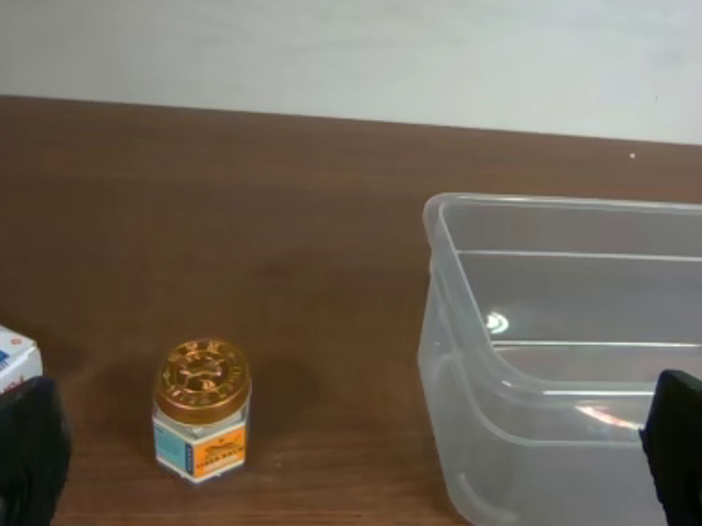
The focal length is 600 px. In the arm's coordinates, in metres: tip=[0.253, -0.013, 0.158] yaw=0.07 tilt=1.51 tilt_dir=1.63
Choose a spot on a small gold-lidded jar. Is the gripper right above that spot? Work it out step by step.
Small gold-lidded jar: pixel (200, 408)
Where the gripper would land: below the picture
Error right in the picture ≈ -0.049 m
Error up in the picture ≈ 0.099 m
Picture right, in the arm's axes = (cos(yaw), sin(yaw)) = (cos(0.07), sin(0.07)) = (0.998, 0.070)
Picture up, in the arm's axes = (-sin(yaw), cos(yaw)) = (-0.070, 0.998)
Move = error right × picture right + error up × picture up = -0.049 × (0.998, 0.070) + 0.099 × (-0.070, 0.998) = (-0.056, 0.095) m
New position = tip + move = (0.253, -0.013) + (-0.056, 0.095) = (0.197, 0.082) m
Length of the move = √((-0.056)² + 0.095²) = 0.110 m
Lined up (within 0.02 m)? 0.110 ≥ 0.02, so no
